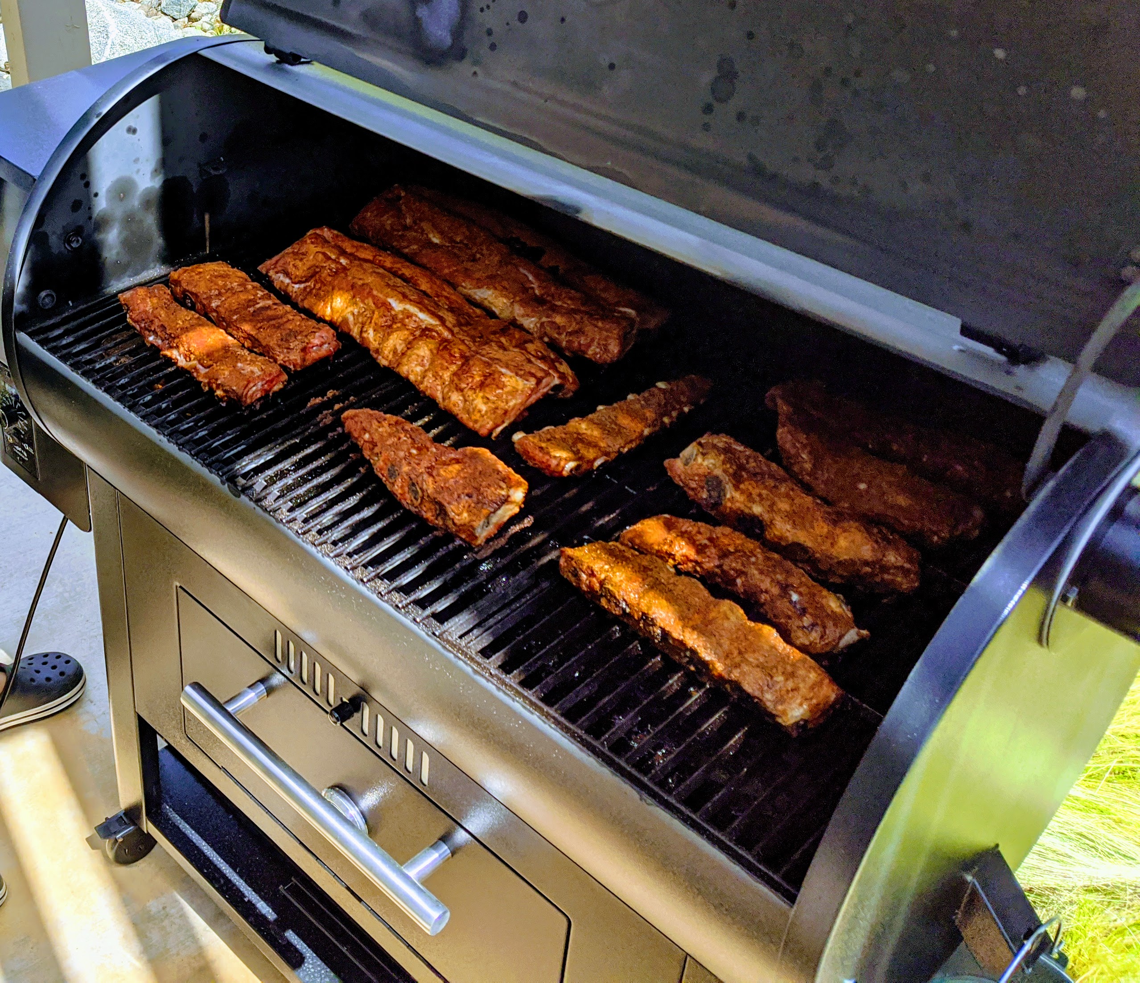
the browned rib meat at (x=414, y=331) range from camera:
1.61 m.
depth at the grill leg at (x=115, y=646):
1.78 m.
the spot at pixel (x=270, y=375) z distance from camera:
1.53 m.
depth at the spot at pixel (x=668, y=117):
1.28 m.
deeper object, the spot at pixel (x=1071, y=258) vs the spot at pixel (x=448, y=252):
The spot at pixel (x=448, y=252).
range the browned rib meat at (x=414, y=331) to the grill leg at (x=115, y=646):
0.49 m.
